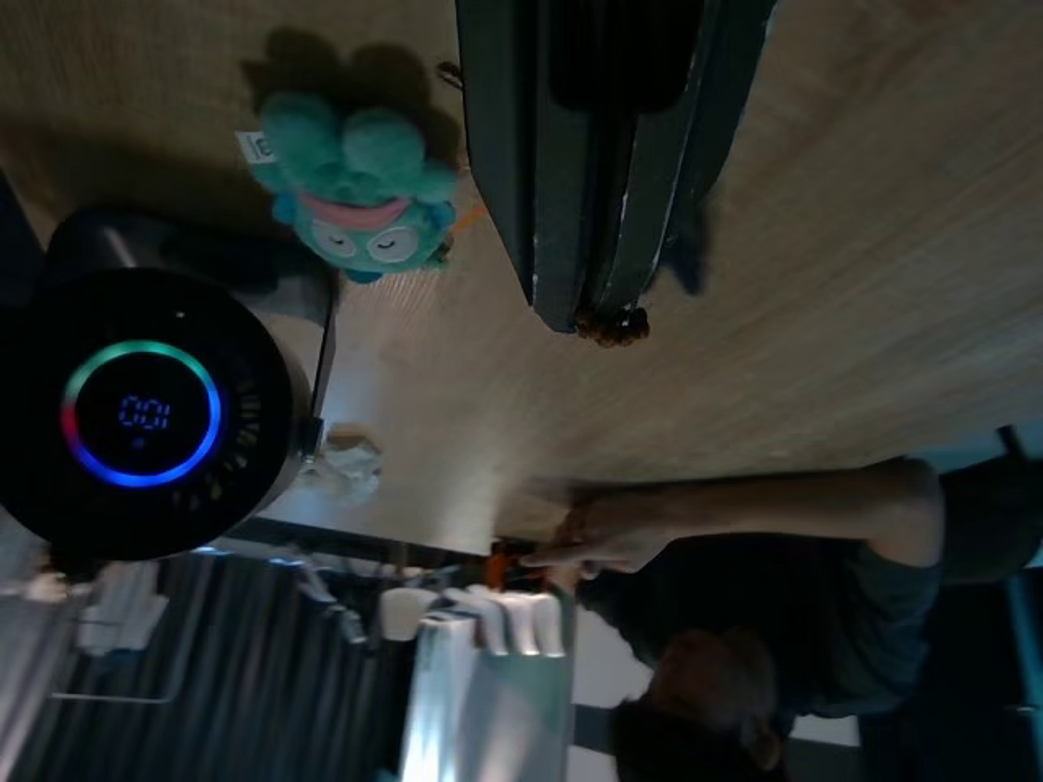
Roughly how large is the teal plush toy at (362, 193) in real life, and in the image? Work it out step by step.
Real size ~ 8.2 cm
Edges: (253, 173), (453, 210)
Size in the image = sqrt((453 - 253)**2 + (210 - 173)**2) = 203 px
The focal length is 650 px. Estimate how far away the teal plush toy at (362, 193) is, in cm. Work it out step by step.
Distance from the camera = focal length * real size / size in the image = 650 * 8.2 / 203 = 26.3 cm
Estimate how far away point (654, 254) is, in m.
0.082
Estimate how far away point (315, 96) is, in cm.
23.3
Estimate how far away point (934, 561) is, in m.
0.608
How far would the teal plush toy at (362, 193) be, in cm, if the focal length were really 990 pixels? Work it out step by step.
Distance from the camera = focal length * real size / size in the image = 990 * 8.2 / 203 = 40.0 cm
